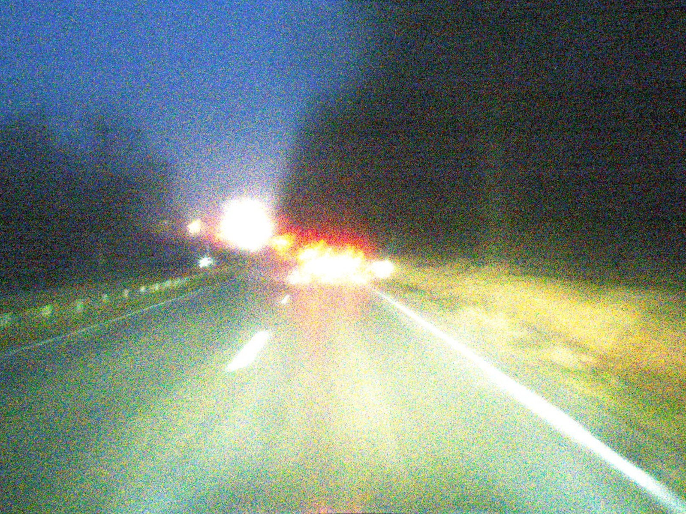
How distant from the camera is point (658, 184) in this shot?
15118mm

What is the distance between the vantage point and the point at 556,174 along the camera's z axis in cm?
2140

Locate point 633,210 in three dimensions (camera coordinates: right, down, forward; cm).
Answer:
(691, -107, 1631)

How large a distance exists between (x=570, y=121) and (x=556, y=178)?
6.43ft

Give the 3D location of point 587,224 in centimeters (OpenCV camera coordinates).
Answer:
(666, -83, 1869)

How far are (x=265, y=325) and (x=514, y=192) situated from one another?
41.7 ft

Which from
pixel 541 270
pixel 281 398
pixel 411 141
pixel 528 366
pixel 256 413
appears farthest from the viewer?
pixel 411 141

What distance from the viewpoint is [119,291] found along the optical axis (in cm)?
2089

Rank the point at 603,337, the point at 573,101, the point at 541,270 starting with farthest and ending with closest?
1. the point at 541,270
2. the point at 573,101
3. the point at 603,337

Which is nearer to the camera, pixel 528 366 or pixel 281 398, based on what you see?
pixel 281 398

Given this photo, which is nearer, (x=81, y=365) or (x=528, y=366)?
(x=528, y=366)

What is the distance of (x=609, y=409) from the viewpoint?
6550mm

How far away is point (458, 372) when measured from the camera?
29.5 feet

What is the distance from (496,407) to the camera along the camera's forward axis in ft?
22.8

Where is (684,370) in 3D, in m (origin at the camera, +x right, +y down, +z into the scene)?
(3.96, 1.26, 7.95)

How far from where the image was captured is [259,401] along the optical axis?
7324 millimetres

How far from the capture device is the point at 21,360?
407 inches

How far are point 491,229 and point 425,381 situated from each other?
16.4 meters

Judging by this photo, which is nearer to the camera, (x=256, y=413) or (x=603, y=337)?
(x=256, y=413)

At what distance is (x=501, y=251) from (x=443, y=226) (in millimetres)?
19430

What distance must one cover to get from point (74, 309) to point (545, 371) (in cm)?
1231

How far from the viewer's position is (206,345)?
37.1 ft

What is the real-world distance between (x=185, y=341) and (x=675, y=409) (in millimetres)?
8362
